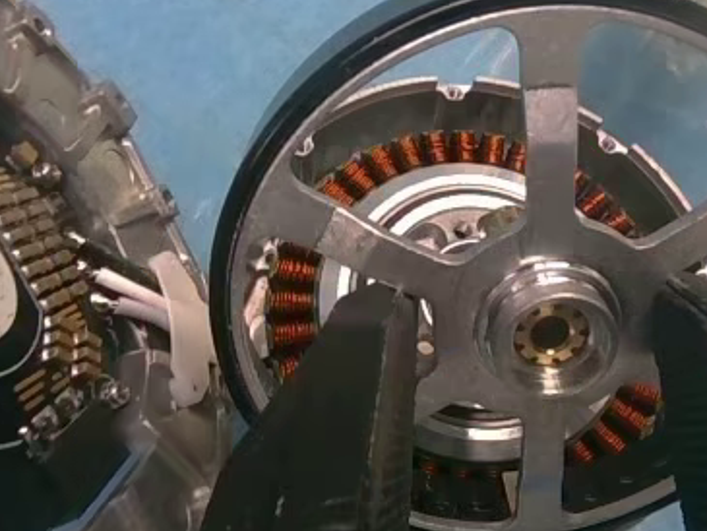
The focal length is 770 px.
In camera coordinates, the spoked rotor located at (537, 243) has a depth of 8.8 cm.
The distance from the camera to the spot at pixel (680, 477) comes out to 8.0 cm.
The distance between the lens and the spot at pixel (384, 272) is 9.2 cm.
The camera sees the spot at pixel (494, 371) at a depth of 9.4 cm.
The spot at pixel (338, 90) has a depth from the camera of 8.7 cm.
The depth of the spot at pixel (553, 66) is 8.3 cm.
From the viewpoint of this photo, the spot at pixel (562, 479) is 10.4 cm away.
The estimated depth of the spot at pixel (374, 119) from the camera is 14.6 cm.
